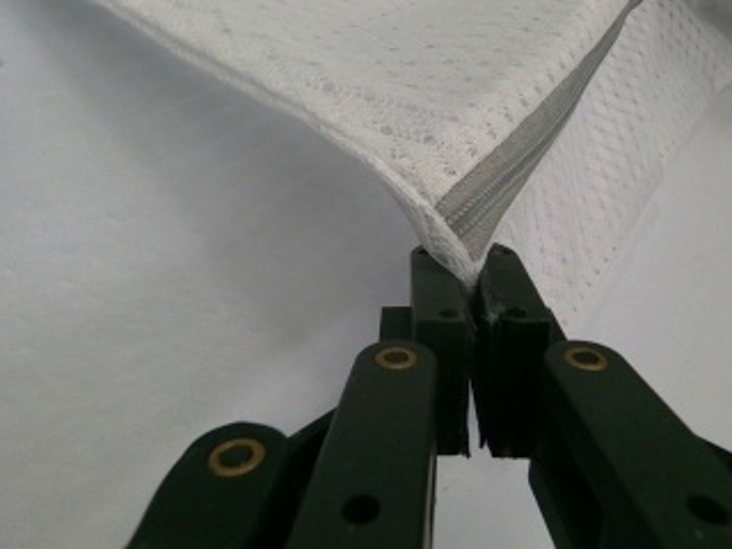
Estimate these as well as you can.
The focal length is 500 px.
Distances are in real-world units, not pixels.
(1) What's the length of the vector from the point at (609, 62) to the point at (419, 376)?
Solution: Close to 8 in.
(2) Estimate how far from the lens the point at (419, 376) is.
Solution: I'd estimate 3 in.
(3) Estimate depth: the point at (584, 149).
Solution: I'd say 7 in.
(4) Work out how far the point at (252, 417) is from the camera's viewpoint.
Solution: The point at (252, 417) sits about 5 in away.
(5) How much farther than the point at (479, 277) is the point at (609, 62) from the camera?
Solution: 4 in more distance.
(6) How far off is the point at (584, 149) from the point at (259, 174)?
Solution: It's about 5 in.
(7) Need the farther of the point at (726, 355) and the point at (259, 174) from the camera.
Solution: The point at (726, 355), by depth.
